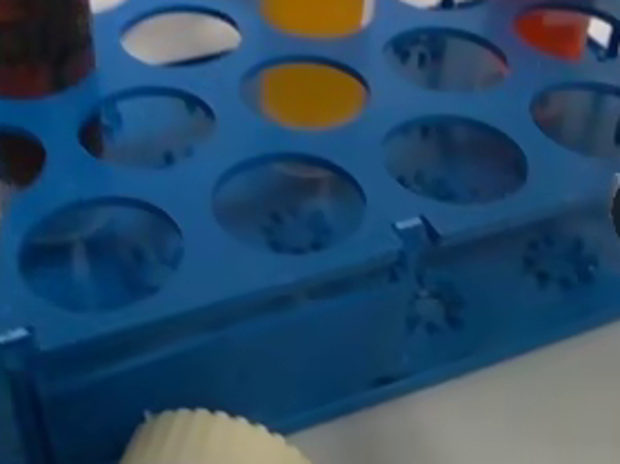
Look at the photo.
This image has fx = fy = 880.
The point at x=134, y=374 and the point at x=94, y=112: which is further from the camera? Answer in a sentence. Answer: Checking the point at x=134, y=374 against the point at x=94, y=112, the farther from the camera turns out to be the point at x=94, y=112.
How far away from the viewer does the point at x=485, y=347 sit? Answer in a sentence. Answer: The range from the camera to the point at x=485, y=347 is 7.6in.
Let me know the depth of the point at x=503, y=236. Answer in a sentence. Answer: From where the picture was taken, the point at x=503, y=236 is about 6.6in away.
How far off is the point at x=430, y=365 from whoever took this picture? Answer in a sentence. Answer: In this image, the depth of the point at x=430, y=365 is roughly 7.4in.
